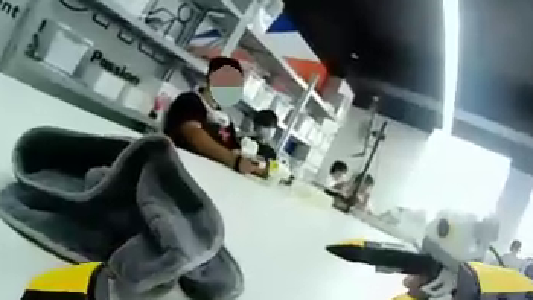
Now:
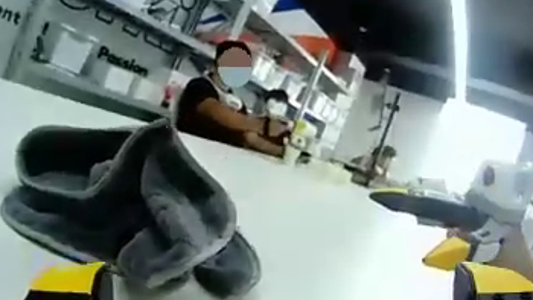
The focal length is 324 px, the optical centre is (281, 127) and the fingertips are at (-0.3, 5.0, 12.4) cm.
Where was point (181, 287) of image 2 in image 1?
[166, 293]
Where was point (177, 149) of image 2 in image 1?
[173, 162]
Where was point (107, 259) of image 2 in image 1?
[99, 261]
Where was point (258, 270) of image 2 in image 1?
[241, 283]
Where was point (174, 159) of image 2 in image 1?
[170, 171]
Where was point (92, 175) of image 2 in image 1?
[87, 179]
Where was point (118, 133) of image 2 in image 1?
[115, 141]
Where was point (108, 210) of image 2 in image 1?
[102, 214]
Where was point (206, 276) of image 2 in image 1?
[190, 285]
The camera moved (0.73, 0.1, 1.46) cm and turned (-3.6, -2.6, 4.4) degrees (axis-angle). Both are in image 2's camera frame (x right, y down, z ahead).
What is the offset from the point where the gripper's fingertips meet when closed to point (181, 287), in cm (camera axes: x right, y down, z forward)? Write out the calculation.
In image 1: (166, 293)
Lens distortion: too large to triangulate
Depth ≈ 23.7 cm
Right of the camera ≈ -8.3 cm
Down from the camera ≈ 13.3 cm
Offset = (right, down, depth) - fingertips = (-8.3, 13.3, 23.7) - (-0.3, 5.0, 12.4) = (-8.0, 8.3, 11.3) cm
Between the fingers? no
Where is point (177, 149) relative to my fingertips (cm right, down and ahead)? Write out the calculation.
In image 1: (173, 162)
Lens distortion: small
Without the rotation = (173, 162) rotated by (3.6, 2.6, -4.4) degrees = (192, 149)
Parallax in x = 192 - 177 = 15 px
Pixels from centre = 192 - 281 = -89 px
Depth = (focal length × move right - pixels from centre × move ahead) / parallax = (324 × 0.73 - (-89) × 1.46) / 15 = (236.52 - (-129.94)) / 15 = 366.46 / 15 = 24.4 cm
Right of the camera ≈ -8.2 cm
Down from the camera ≈ 1.7 cm
Offset = (right, down, depth) - fingertips = (-8.2, 1.7, 24.4) - (-0.3, 5.0, 12.4) = (-7.9, -3.3, 12.0) cm
Between the fingers? no
